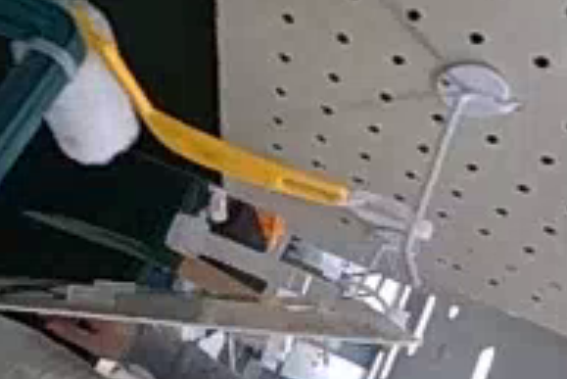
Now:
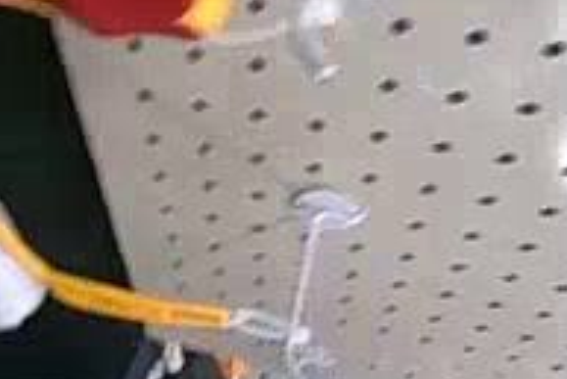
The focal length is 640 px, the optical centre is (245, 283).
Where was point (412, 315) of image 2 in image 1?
[525, 223]
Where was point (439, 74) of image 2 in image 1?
out of view
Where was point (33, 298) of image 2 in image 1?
[129, 135]
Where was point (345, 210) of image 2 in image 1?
[498, 95]
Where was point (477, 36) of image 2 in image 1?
out of view
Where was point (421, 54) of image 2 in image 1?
out of view
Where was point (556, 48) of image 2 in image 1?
out of view
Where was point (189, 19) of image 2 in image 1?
out of view
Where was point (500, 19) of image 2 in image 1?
out of view
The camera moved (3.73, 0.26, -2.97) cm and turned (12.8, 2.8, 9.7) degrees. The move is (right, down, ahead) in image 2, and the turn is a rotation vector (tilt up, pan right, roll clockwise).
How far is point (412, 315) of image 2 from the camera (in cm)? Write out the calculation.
Same point in image 1: (525, 223)
Lens distortion: small
Corrected for the turn = (525, 223) rotated by (-12.8, -2.8, -9.7) degrees = (486, 323)
Disparity in x = 486 − 412 = 74 px
Pixels from centre = 486 − 245 = 241 px
Depth = (focal length × move right − pixels from centre × move ahead) / disparity = (640 × 3.73 − 241 × (-2.97)) / 74 = (2387.2 − (-715.77)) / 74 = 3102.97 / 74 = 41.9 cm
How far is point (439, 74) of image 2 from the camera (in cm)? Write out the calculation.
Same point in image 1: out of view, so can't triangulate
Depth by eye ≈ 26.0 cm
